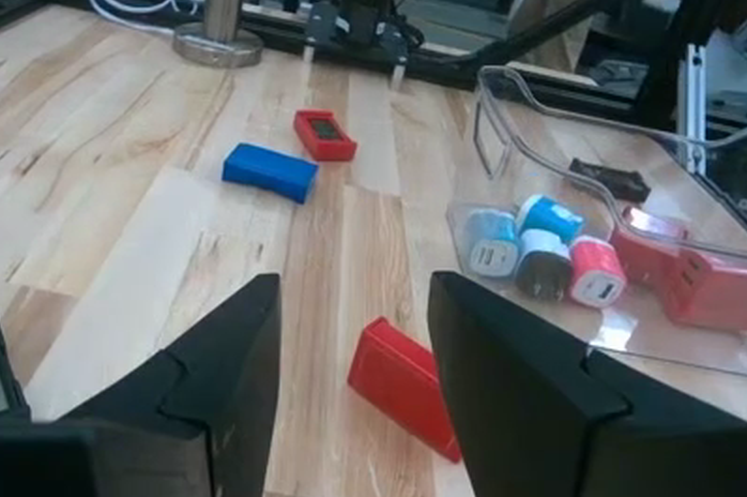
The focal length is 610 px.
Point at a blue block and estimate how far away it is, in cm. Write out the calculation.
Location: (259, 167)
Edge pixels: (227, 159), (310, 183)
Size in pixels = √((310 - 227)² + (183 - 159)²) = 86 px
True size ≈ 6.2 cm
Depth = focal length × true size / size in pixels = 610 × 6.2 / 86 = 44.0 cm
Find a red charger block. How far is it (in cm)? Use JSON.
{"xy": [723, 297], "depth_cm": 36.3}
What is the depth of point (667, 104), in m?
0.72
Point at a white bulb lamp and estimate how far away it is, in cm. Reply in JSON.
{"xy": [211, 44], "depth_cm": 65.0}
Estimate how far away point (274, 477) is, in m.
0.24
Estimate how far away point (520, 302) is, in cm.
37.9
